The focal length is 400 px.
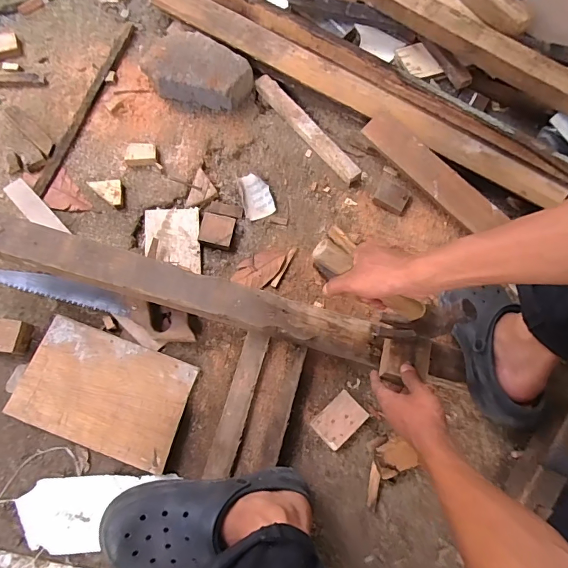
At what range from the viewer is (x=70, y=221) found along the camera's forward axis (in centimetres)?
75.1

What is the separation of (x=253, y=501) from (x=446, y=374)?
1.133ft

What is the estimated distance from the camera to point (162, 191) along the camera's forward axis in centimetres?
78.1

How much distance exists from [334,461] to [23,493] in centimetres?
47.3

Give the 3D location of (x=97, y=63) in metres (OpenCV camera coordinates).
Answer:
(-0.404, -0.479, 0.873)

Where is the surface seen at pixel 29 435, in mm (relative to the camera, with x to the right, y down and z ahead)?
(-403, 240, 638)

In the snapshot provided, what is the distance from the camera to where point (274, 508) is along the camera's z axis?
484mm

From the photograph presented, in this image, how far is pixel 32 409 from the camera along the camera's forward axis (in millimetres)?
638

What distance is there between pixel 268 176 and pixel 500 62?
49.7 centimetres

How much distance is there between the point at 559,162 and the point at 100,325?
879 mm

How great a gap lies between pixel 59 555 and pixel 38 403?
0.725 ft

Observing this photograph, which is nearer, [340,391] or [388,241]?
[340,391]

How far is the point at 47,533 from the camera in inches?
23.27

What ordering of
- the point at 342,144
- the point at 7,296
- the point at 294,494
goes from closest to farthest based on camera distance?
the point at 294,494 < the point at 7,296 < the point at 342,144

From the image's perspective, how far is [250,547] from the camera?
41.4cm

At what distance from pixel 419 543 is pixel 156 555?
0.379 metres

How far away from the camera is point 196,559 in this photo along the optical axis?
49.4 cm

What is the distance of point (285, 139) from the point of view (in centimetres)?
82.7

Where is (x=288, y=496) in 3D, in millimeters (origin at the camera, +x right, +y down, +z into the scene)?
(6, 283, 535)

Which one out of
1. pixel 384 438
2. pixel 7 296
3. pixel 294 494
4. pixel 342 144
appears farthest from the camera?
pixel 342 144

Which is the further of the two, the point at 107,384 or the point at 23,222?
the point at 107,384

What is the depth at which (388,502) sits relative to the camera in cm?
61.9

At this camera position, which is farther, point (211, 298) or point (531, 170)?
point (531, 170)
